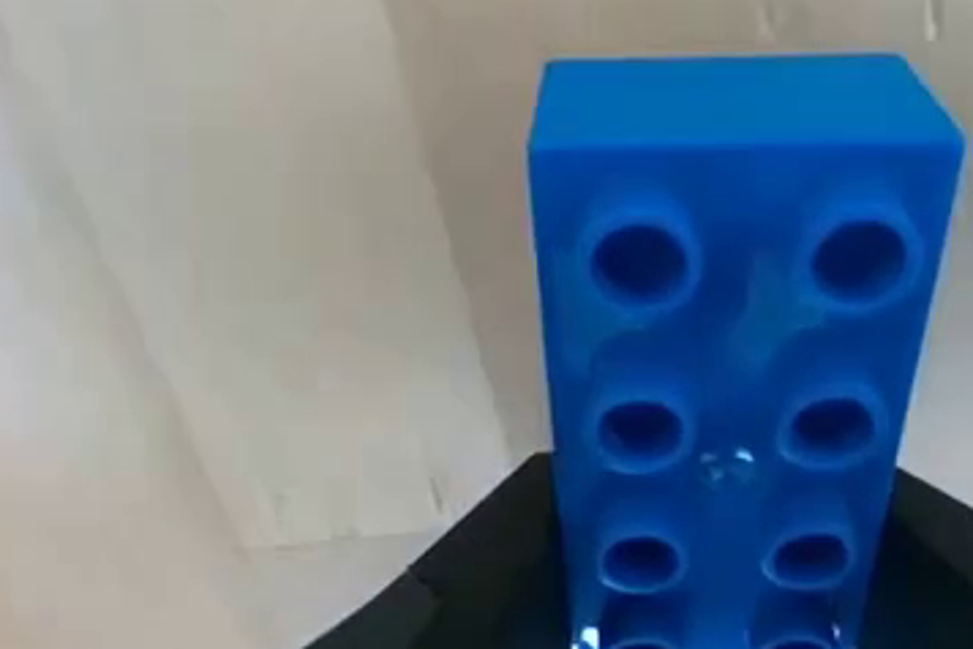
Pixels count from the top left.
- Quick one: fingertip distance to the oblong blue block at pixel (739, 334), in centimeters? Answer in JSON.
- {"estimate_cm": 4.3}
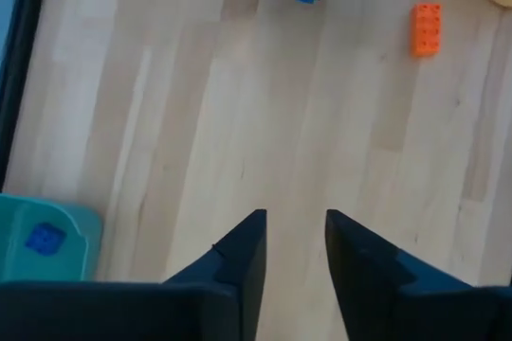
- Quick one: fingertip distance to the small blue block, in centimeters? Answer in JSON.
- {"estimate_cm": 40.8}
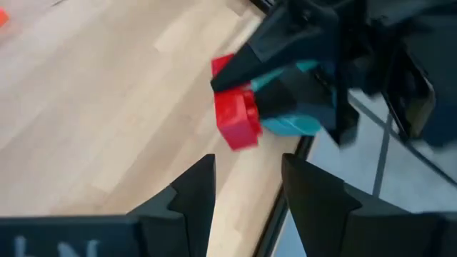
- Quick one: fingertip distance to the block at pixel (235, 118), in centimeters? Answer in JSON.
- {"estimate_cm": 3.9}
